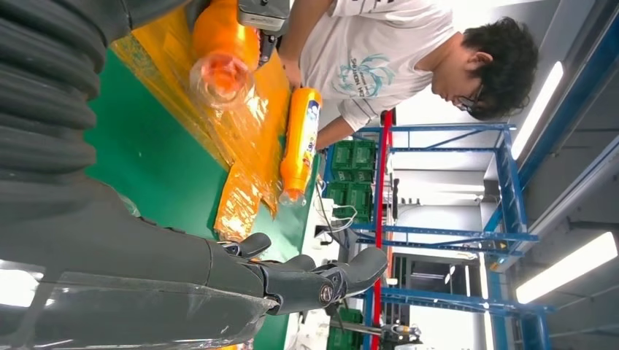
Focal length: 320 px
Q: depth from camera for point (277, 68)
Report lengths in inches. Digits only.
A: 30.4
